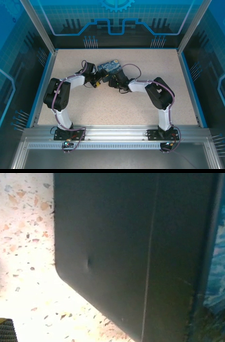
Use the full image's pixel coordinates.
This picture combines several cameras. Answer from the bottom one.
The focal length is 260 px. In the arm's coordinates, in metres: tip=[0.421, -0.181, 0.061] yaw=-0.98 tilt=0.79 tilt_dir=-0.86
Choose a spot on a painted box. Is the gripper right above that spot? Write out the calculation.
Painted box: pixel (125, 209)
Spot straight below the gripper: (70, 280)
Gap right in the image ≈ -0.006 m (measured in the arm's xy plane; from this camera angle, the point appears right of the landing spot)
Gap up in the image ≈ 0.046 m
Image right, in the arm's axes = (cos(yaw), sin(yaw)) = (cos(-0.98), sin(-0.98)) = (0.557, -0.830)
Image up, in the arm's axes = (-sin(yaw), cos(yaw)) = (0.830, 0.557)
Move = gap right × image right + gap up × image up = -0.006 × (0.557, -0.830) + 0.046 × (0.830, 0.557) = (0.035, 0.031) m
Goal = tip + move = (0.421, -0.181) + (0.035, 0.031) = (0.456, -0.150) m
Length of the move = √(0.035² + 0.031²) = 0.047 m
Lined up (within 0.02 m)? 0.047 ≥ 0.02, so no
